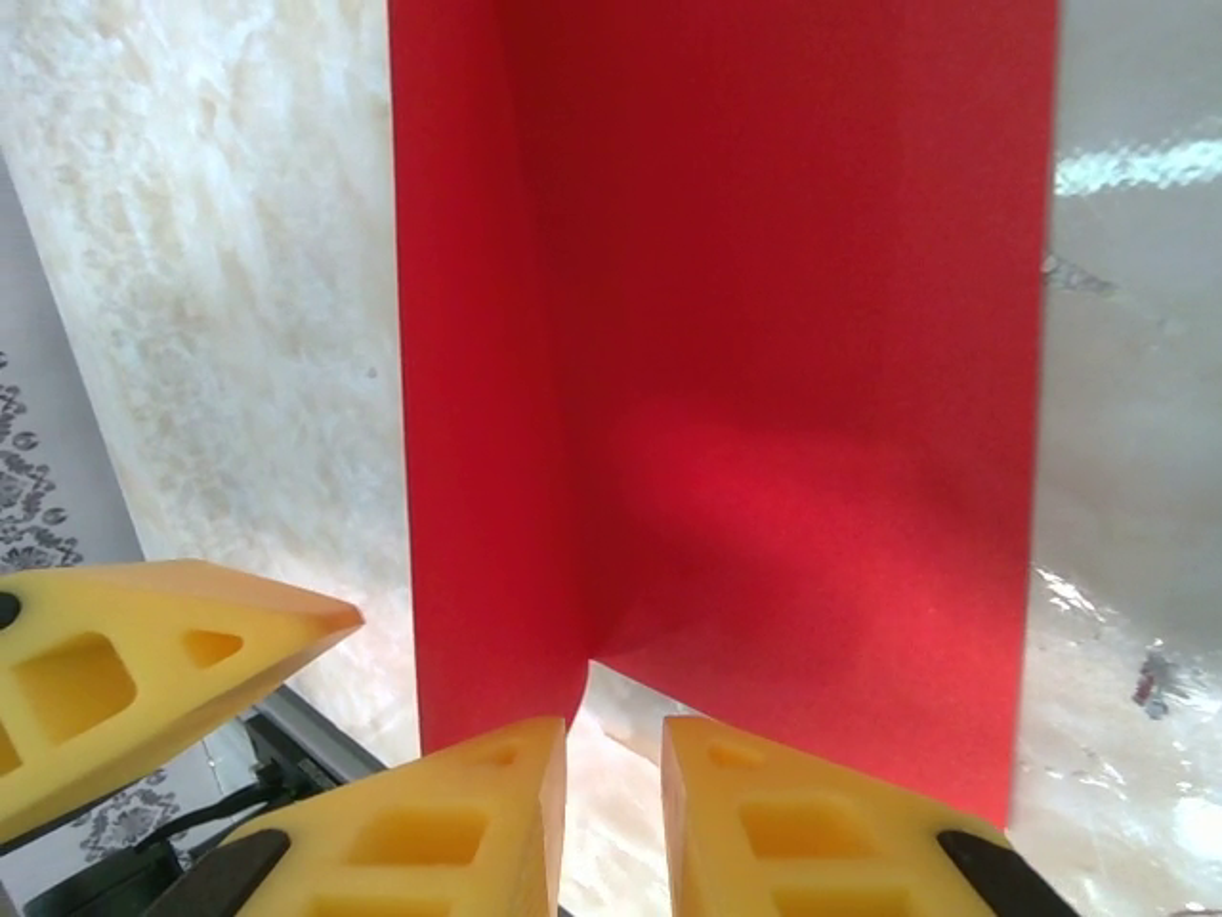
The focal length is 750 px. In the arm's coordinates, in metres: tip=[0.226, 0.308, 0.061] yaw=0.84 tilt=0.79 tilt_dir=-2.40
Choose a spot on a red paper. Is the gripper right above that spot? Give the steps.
Red paper: at (718, 239)
Where the gripper would land: (826, 597)
Gap right in the image ≈ -0.025 m
Gap up in the image ≈ 0.057 m
Image right, in the arm's axes = (cos(yaw), sin(yaw)) = (cos(0.84), sin(0.84)) = (0.667, 0.745)
Image up, in the arm's axes = (-sin(yaw), cos(yaw)) = (-0.745, 0.667)
Move = gap right × image right + gap up × image up = -0.025 × (0.667, 0.745) + 0.057 × (-0.745, 0.667) = (-0.059, 0.019) m
Target = tip + move = (0.226, 0.308) + (-0.059, 0.019) = (0.167, 0.327) m
Length of the move = √((-0.059)² + 0.019²) = 0.062 m
Lined up (within 0.02 m)? 0.062 ≥ 0.02, so no
